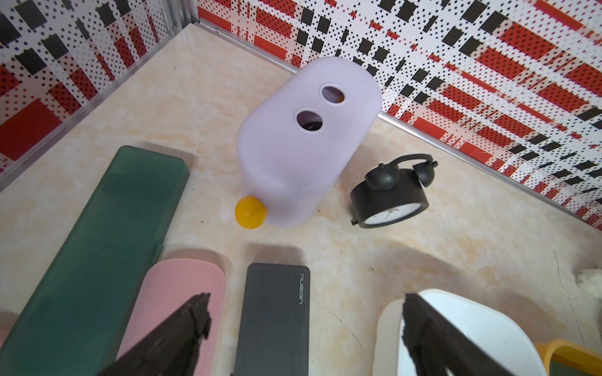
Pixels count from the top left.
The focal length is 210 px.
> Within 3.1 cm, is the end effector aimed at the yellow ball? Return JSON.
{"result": false}
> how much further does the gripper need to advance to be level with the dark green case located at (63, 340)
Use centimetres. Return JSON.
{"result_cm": 3.6}
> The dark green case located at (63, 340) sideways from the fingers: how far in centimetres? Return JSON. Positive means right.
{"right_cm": -19.1}
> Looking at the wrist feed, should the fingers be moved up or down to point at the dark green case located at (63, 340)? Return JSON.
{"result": "down"}
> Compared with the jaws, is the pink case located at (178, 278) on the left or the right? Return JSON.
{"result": "left"}
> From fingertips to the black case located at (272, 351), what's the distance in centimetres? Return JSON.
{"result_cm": 14.2}
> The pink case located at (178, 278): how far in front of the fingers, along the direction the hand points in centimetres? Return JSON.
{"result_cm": 8.8}
